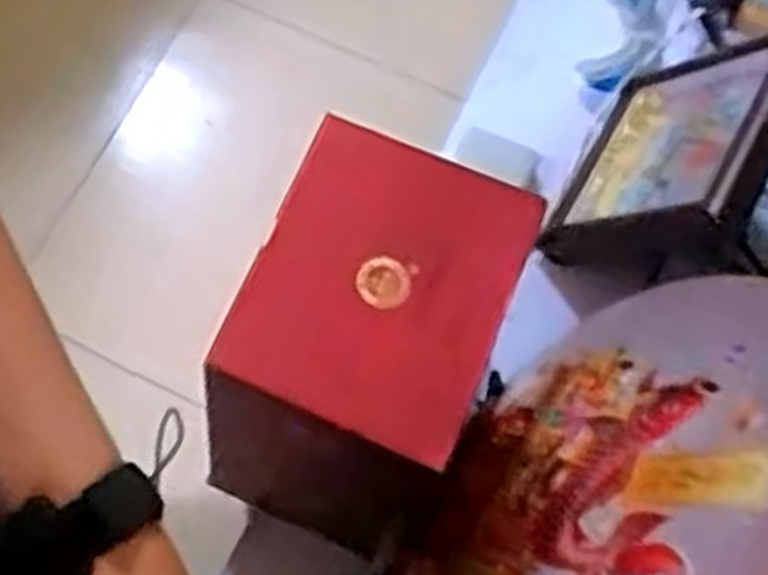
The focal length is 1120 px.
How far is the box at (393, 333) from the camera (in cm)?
66.2
